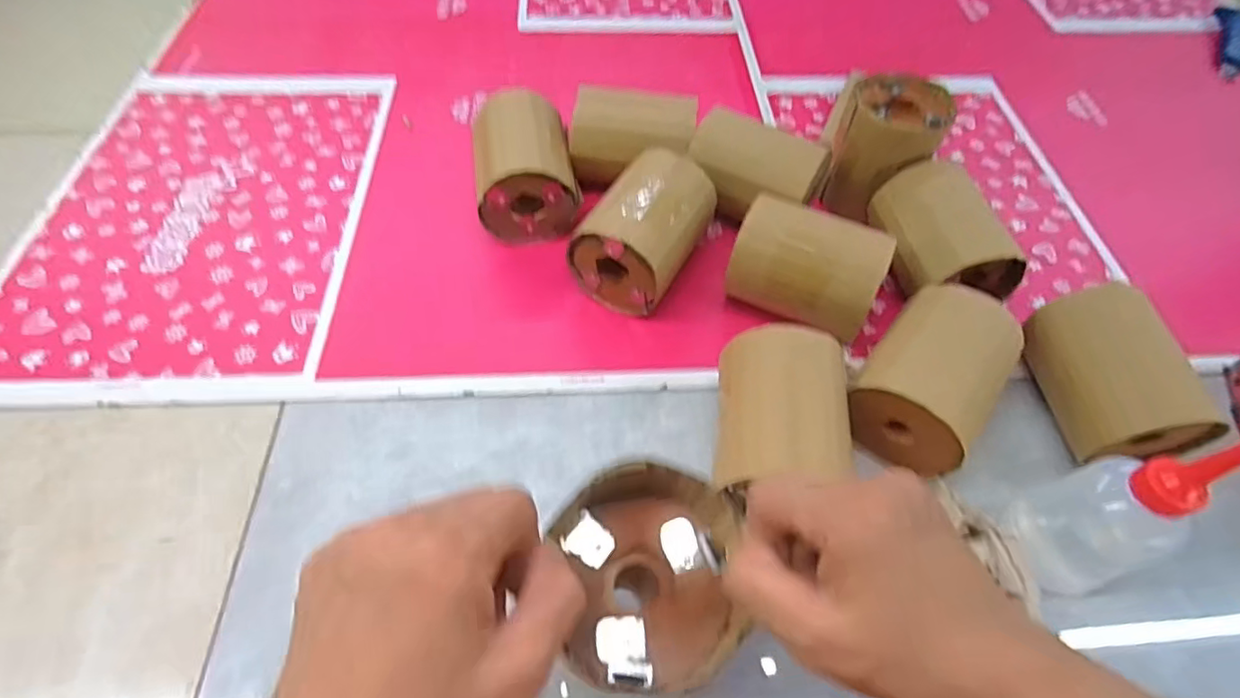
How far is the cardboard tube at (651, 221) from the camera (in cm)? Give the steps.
Endpoints: (689, 159), (595, 300)
Actual span ≈ 14.1 cm
Apparent span = √((689 − 595)² + (300 − 159)²) = 169 px
Focal length ≈ 600 px
Distance from the camera = focal length × actual span ÷ apparent span = 600 × 14.1 ÷ 169 = 50.1 cm
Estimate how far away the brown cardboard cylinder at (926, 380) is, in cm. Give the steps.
Endpoints: (988, 294), (882, 460)
Actual span ≈ 14.0 cm
Apparent span = √((988 − 882)² + (460 − 294)²) = 197 px
Distance from the camera = focal length × actual span ÷ apparent span = 600 × 14.0 ÷ 197 = 42.6 cm
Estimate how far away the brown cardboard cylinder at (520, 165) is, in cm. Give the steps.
Endpoints: (525, 89), (525, 242)
Actual span ≈ 13.9 cm
Apparent span = 242 − 89 = 153 px
Distance from the camera = focal length × actual span ÷ apparent span = 600 × 13.9 ÷ 153 = 54.5 cm
